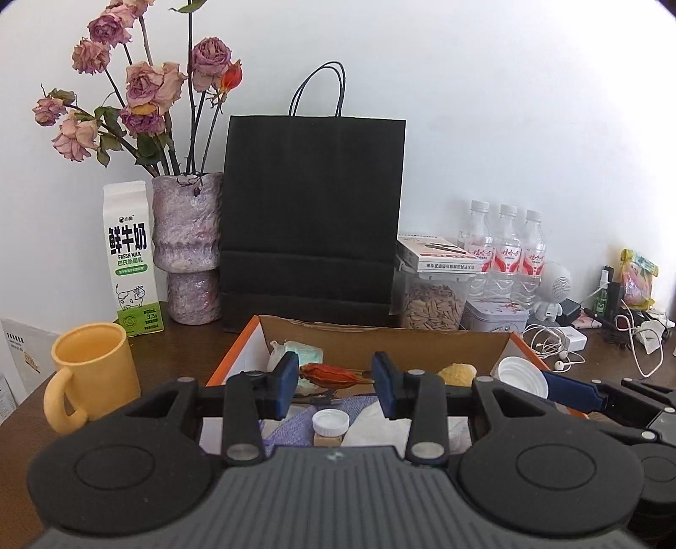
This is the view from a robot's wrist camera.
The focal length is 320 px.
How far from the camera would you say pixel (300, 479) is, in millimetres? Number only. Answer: 51
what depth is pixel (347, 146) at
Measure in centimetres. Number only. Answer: 40.4
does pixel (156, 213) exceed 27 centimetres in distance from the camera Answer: yes
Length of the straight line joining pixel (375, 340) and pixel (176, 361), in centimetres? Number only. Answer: 26.6
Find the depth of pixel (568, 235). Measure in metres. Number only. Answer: 0.543
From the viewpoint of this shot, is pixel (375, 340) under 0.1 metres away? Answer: no
